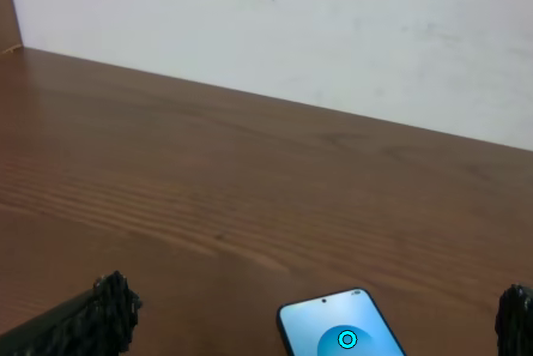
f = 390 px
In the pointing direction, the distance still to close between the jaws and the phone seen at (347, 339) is 116 millimeters.
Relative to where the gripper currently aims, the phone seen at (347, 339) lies 22 millimeters right and 149 millimeters down.
